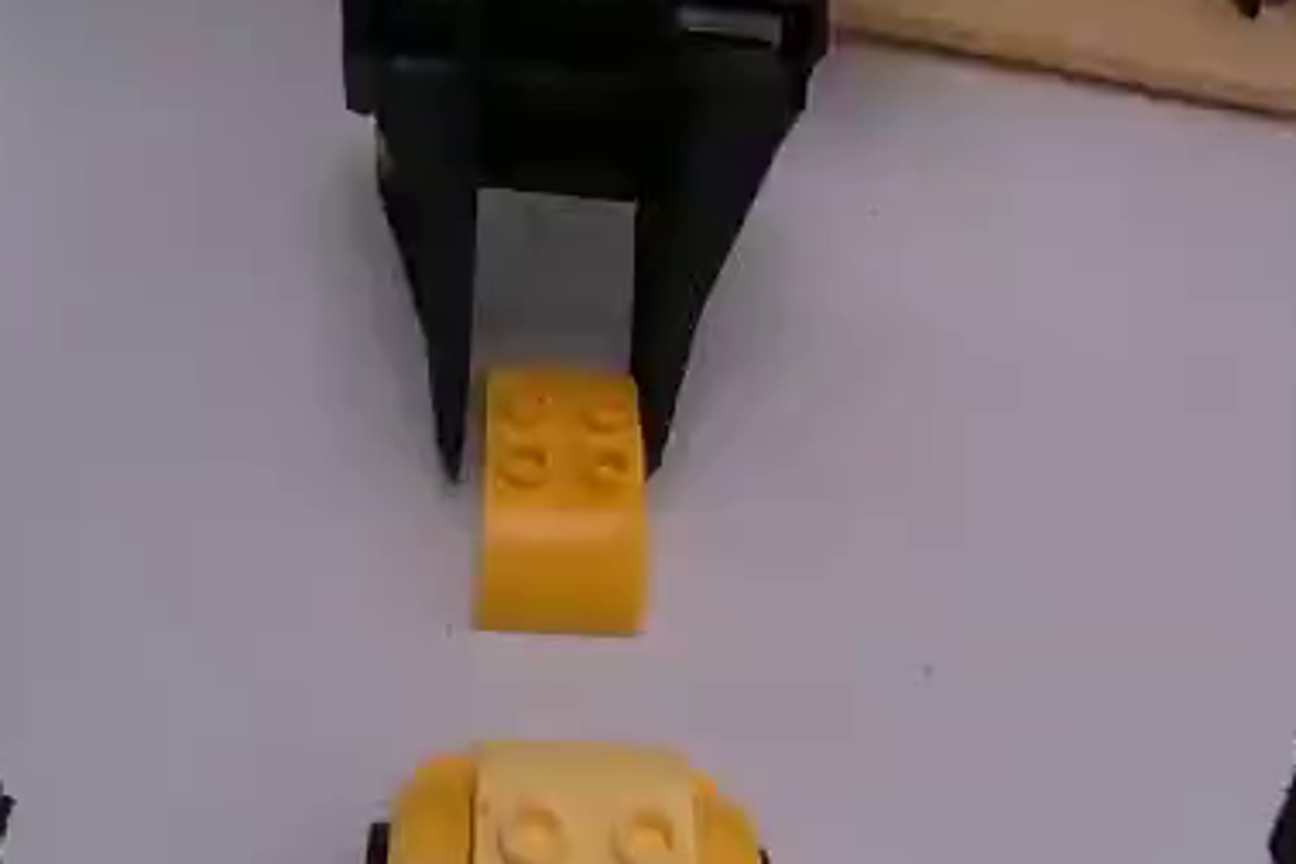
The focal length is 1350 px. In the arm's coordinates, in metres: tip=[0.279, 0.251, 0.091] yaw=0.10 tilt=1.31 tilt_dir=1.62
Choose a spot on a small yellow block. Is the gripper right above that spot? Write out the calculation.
Small yellow block: at (560, 567)
Spot straight below the gripper: below the picture
Gap right in the picture ≈ 0.005 m
Gap up in the picture ≈ 0.111 m
Picture right, in the arm's axes = (cos(yaw), sin(yaw)) = (cos(0.10), sin(0.10)) = (0.995, 0.100)
Picture up, in the arm's axes = (-sin(yaw), cos(yaw)) = (-0.100, 0.995)
Move = gap right × picture right + gap up × picture up = 0.005 × (0.995, 0.100) + 0.111 × (-0.100, 0.995) = (-0.006, 0.111) m
New position = tip + move = (0.279, 0.251) + (-0.006, 0.111) = (0.273, 0.362) m
Length of the move = √((-0.006)² + 0.111²) = 0.111 m
Lined up (within 0.02 m)? 0.111 ≥ 0.02, so no
